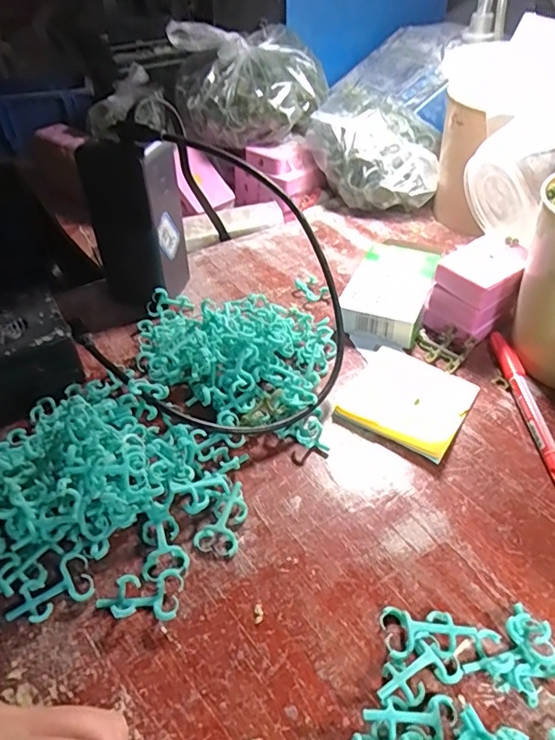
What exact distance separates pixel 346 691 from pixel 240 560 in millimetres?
78

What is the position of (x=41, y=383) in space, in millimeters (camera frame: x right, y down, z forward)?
(-155, 9, 342)

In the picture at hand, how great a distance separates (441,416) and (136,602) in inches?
8.40

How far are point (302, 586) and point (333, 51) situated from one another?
2.139ft

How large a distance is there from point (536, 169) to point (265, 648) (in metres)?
0.346

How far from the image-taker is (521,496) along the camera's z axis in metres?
0.300

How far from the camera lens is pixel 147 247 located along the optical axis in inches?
15.27

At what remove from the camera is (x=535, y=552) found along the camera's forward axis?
27.4 centimetres

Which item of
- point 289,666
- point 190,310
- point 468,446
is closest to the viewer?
point 289,666

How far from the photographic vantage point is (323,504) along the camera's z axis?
29.6 cm

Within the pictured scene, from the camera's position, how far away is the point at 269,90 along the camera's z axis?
521 mm

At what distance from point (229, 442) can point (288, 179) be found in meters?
0.336

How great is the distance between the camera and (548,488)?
303mm

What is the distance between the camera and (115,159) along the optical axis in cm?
34.7

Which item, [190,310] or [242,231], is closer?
[190,310]

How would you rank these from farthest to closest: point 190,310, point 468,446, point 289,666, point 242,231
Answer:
point 242,231 → point 190,310 → point 468,446 → point 289,666

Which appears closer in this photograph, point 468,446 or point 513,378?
point 468,446

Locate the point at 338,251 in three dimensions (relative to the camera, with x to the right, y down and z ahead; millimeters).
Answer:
(59, -114, 497)

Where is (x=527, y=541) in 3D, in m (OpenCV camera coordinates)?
(0.134, 0.092, 0.279)

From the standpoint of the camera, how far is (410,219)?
538 millimetres

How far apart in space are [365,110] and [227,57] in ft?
0.497

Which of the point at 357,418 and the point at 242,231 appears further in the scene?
the point at 242,231

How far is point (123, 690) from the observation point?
228 millimetres
